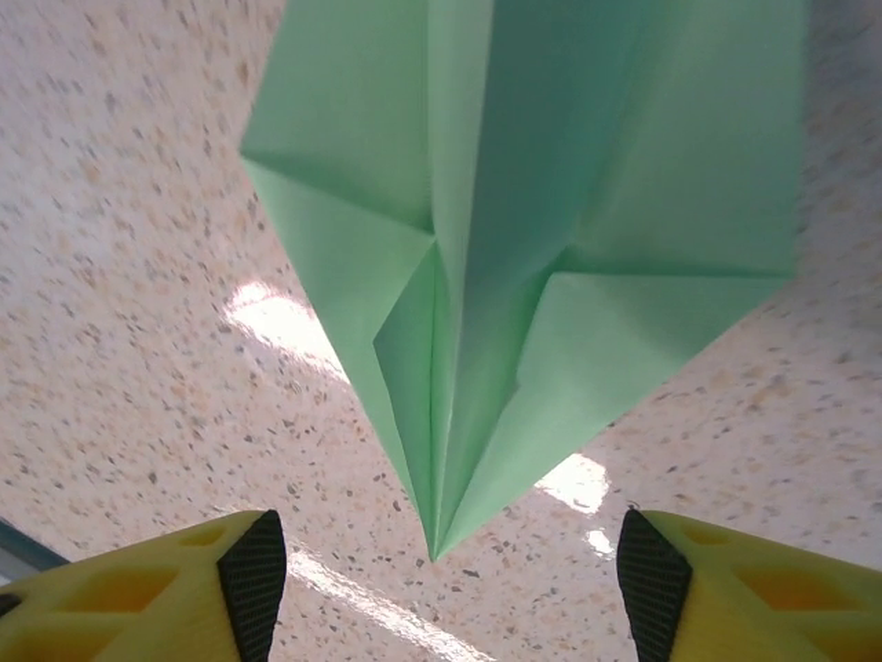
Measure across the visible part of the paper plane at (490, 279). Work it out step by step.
Real span ~ 11.0 cm
Edge pixels: (299, 279), (786, 279)
Span in the image = 786 - 299 = 487 px
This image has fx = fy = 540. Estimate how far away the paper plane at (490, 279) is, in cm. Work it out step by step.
Depth = focal length * real span / span in the image = 540 * 11.0 / 487 = 12.2 cm
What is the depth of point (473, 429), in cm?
14.7
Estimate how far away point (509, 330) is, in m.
0.14
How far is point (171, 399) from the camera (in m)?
0.19
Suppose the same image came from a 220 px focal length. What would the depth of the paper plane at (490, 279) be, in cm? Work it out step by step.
Depth = focal length * real span / span in the image = 220 * 11.0 / 487 = 5.0 cm
